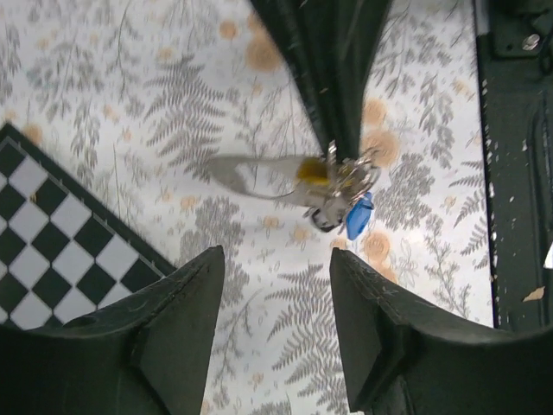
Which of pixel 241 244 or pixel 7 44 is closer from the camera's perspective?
pixel 241 244

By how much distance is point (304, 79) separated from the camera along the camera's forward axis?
128 mm

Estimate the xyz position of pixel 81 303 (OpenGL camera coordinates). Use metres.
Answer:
(-0.208, -0.102, -0.394)

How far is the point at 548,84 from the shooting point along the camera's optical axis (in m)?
0.393

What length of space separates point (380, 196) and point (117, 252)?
28.9 cm

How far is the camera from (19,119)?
0.454 m

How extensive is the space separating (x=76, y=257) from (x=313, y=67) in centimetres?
37.3

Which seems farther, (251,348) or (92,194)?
(92,194)

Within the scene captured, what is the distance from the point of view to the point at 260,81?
1.409ft

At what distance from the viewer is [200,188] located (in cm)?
41.9

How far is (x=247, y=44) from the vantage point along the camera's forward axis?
0.437 meters

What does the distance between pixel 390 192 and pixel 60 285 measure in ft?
1.213

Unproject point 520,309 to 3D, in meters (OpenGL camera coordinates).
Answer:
(0.246, -0.102, -0.368)

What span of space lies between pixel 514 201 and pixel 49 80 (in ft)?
1.817

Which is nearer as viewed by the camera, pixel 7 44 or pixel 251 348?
pixel 251 348

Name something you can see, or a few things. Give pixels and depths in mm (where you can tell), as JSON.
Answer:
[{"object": "keyring", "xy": [252, 177]}, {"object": "yellow tag", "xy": [311, 170], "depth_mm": 182}, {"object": "blue tag", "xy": [358, 216]}]

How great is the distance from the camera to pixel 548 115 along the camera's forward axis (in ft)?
1.275

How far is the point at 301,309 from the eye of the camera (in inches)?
15.38
